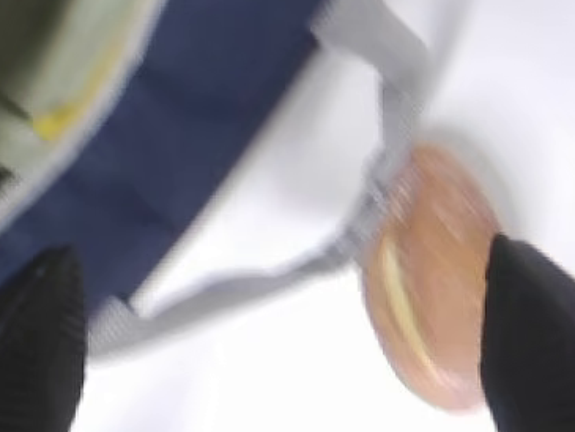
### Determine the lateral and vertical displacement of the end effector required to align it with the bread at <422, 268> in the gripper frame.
59 millimeters to the right / 103 millimeters down.

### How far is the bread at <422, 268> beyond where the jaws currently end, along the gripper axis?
158 millimeters.

